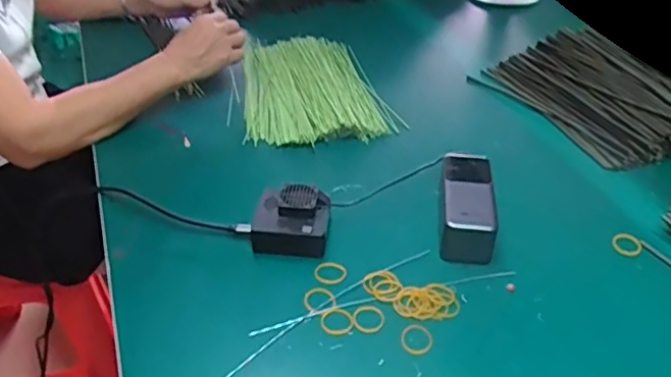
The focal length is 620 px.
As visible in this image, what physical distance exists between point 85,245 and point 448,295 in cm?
56.0

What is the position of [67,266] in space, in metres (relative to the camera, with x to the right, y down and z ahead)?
(-0.407, 0.119, 0.938)

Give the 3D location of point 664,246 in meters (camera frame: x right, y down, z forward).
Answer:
(0.346, 0.061, 0.648)

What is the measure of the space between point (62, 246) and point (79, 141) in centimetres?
19.5

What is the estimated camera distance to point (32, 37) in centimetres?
104.3

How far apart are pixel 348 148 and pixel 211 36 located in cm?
23.9

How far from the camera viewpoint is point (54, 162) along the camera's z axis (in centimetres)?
77.3

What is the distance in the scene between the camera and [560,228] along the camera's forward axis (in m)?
0.673

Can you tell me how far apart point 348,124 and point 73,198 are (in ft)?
1.165

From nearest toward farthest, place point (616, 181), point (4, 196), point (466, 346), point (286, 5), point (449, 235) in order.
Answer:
point (466, 346) → point (449, 235) → point (616, 181) → point (4, 196) → point (286, 5)

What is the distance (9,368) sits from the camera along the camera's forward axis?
1.380 metres

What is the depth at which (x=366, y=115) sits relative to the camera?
831 mm

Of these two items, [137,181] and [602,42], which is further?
[602,42]

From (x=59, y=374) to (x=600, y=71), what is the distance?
102.8 cm

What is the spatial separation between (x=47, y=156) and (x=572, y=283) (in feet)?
2.059

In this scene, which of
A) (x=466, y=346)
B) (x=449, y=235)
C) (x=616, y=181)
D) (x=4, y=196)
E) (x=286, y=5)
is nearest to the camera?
(x=466, y=346)

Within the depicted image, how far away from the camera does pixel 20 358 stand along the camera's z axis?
1.381m

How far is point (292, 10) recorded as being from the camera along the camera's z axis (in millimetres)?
1119

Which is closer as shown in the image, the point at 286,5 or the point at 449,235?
the point at 449,235

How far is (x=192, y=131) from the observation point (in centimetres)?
82.1

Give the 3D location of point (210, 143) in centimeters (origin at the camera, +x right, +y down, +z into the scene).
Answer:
(-16.4, -6.0, 81.0)

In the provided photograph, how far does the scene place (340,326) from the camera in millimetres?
581
